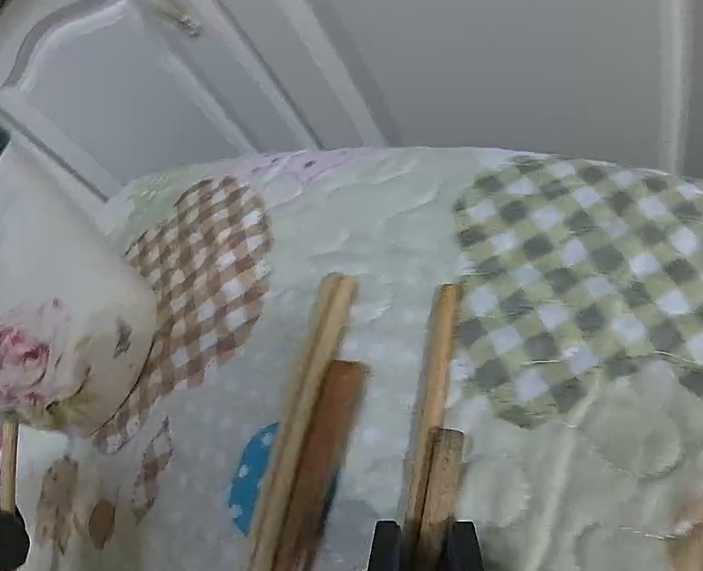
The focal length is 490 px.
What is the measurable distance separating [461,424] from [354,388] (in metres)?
0.035

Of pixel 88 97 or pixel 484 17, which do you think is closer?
pixel 484 17

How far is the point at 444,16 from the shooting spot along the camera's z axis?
33.9cm

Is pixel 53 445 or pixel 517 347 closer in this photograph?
pixel 517 347

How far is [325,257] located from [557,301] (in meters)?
0.088

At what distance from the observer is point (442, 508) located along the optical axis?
0.380ft

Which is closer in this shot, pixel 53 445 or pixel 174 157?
pixel 53 445

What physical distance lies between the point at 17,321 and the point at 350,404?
0.128 meters

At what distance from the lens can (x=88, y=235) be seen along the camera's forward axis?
0.634 ft

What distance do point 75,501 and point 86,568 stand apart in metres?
0.034

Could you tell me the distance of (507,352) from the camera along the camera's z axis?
135mm

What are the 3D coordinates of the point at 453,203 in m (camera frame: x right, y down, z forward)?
(0.036, -0.031, 0.174)

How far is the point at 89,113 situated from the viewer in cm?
56.4

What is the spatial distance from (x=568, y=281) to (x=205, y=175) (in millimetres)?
207

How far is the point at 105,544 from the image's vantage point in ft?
0.551

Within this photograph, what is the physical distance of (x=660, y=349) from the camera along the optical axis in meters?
0.115

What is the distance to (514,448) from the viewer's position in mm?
120

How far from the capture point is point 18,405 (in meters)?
0.167

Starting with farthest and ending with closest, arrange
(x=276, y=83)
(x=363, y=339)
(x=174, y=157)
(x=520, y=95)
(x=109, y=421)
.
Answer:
1. (x=174, y=157)
2. (x=276, y=83)
3. (x=520, y=95)
4. (x=109, y=421)
5. (x=363, y=339)

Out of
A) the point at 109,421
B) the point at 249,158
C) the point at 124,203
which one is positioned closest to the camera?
the point at 109,421

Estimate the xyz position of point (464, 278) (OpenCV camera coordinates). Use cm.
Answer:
(3.6, -0.3, 15.5)

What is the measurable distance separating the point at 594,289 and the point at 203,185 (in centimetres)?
20.8

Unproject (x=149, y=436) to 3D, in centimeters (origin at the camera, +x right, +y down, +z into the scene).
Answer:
(-8.6, 5.7, 18.5)
